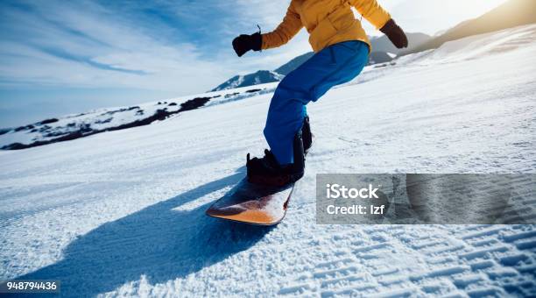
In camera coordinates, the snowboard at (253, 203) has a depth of 45 inches.
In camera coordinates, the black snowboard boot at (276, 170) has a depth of 55 inches.
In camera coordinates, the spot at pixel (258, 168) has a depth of 56 inches.
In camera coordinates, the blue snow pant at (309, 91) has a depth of 53 inches.
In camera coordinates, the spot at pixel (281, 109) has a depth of 53 inches.
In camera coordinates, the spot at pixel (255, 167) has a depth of 56 inches.
